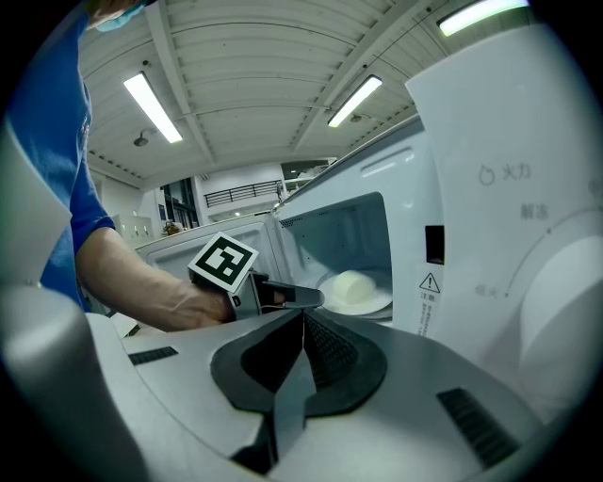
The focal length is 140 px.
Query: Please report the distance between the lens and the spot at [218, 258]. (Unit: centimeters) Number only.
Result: 15.6
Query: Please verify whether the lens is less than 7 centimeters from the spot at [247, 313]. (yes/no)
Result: no
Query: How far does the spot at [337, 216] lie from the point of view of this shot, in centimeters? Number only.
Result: 42.3
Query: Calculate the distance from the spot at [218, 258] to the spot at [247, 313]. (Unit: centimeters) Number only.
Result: 7.3
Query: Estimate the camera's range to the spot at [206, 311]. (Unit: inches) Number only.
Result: 5.1
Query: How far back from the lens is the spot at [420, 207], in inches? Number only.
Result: 2.4
